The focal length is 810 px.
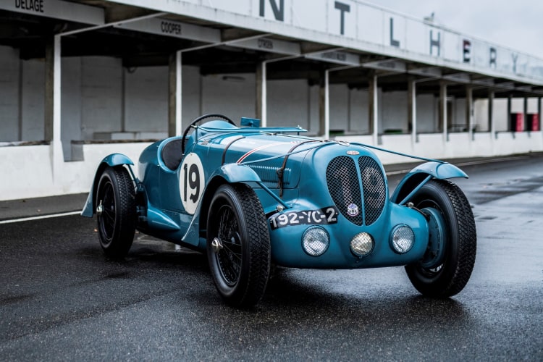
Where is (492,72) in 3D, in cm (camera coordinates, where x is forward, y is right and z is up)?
(3186, 874, 430)

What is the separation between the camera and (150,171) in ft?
25.7

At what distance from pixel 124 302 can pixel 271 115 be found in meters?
23.8

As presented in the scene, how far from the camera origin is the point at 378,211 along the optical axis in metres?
5.75

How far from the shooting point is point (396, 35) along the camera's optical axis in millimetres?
24031

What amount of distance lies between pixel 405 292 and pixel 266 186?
1337mm

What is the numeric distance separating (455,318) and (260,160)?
1.84 m

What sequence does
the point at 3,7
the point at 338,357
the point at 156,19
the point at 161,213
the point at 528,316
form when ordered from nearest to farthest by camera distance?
the point at 338,357
the point at 528,316
the point at 161,213
the point at 3,7
the point at 156,19

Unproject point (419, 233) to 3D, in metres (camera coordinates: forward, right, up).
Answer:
(5.80, 1.06, -0.38)

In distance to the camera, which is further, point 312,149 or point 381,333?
point 312,149

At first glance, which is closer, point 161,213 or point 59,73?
point 161,213

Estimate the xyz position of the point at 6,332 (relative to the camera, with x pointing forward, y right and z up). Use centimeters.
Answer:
(496, -163, -93)

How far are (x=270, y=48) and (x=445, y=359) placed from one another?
16.3 meters

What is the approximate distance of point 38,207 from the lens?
40.0ft

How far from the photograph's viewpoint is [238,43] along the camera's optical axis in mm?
18891

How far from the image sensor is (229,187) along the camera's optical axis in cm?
568

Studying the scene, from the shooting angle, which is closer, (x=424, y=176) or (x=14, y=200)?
(x=424, y=176)

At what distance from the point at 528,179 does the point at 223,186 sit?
49.4ft

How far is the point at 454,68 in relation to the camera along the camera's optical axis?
91.5ft

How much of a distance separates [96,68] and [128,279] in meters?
15.6

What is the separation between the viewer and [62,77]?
20219mm

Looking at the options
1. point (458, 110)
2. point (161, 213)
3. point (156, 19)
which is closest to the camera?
point (161, 213)

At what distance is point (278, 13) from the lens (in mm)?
18219
